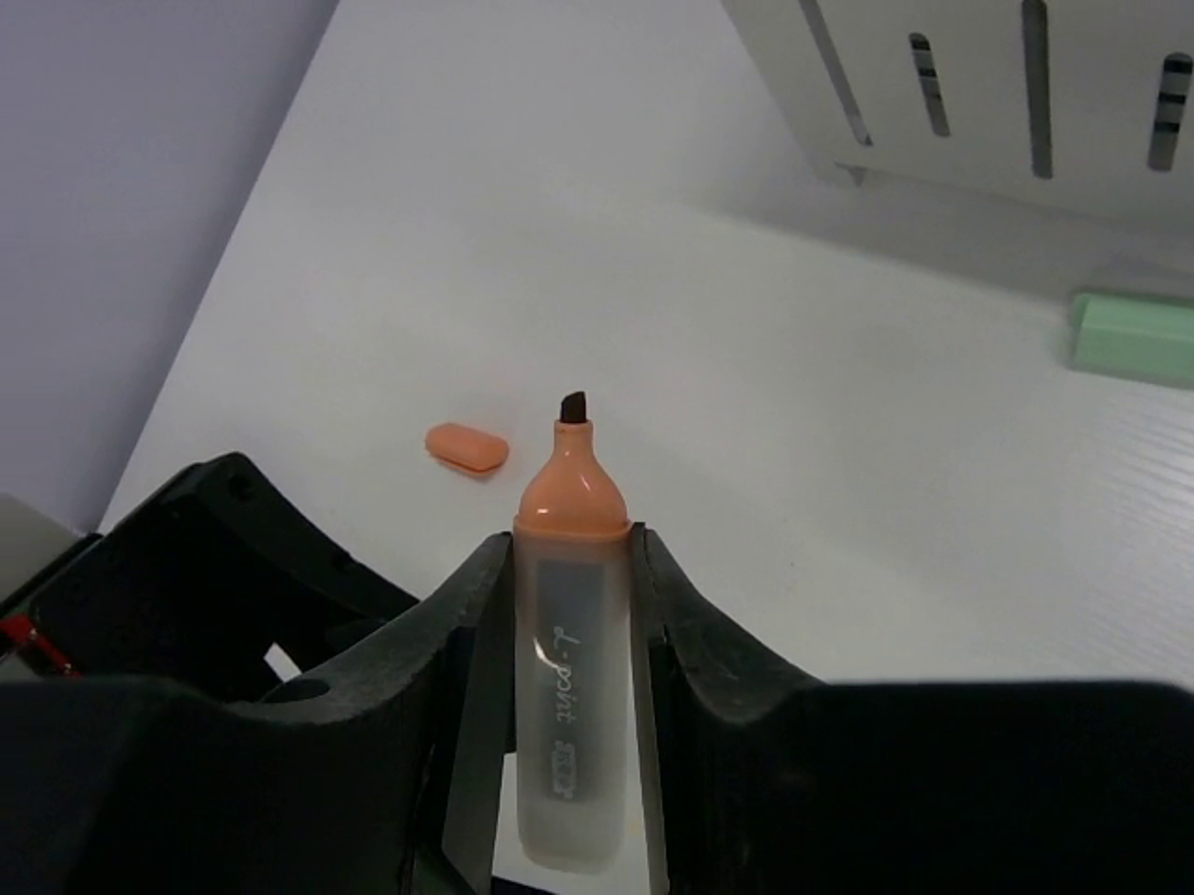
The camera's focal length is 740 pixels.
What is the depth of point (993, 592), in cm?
24.6
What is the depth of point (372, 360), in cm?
45.3
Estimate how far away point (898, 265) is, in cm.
28.9
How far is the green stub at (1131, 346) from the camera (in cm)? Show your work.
Actual span ~ 2.7 cm
Edge pixels: (1128, 378), (1137, 297)
Span in the image = sqrt((1137 - 1128)**2 + (378 - 297)**2) = 81 px
Depth = focal length * actual span / span in the image = 740 * 2.7 / 81 = 24.7 cm
